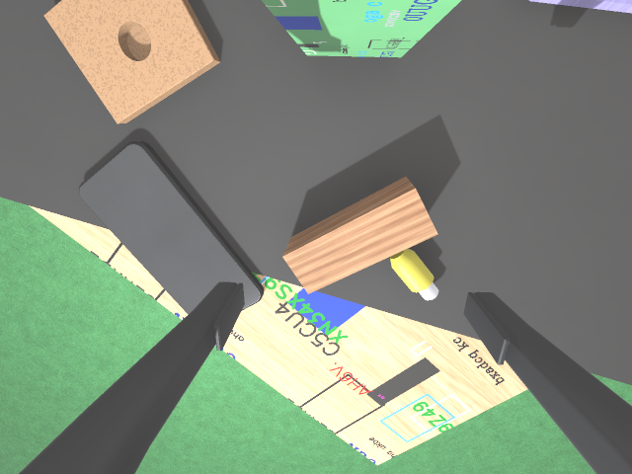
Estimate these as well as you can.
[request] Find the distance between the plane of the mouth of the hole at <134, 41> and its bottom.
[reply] About 8 millimeters
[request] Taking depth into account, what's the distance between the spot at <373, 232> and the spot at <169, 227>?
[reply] About 150 millimeters
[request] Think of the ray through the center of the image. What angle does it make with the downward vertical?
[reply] About 24°
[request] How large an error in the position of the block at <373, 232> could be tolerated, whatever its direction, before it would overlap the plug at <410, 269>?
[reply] About 10 millimeters
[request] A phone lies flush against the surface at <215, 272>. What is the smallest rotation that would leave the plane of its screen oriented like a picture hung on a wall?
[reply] About 90°
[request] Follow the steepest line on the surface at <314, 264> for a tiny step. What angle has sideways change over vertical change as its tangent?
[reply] About 90°
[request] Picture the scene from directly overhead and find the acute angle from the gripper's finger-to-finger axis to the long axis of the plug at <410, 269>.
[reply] About 49°
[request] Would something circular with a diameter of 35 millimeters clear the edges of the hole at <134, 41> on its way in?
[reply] No
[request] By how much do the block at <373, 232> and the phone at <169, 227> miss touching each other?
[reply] About 43 millimeters
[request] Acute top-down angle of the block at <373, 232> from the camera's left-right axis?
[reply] About 31°
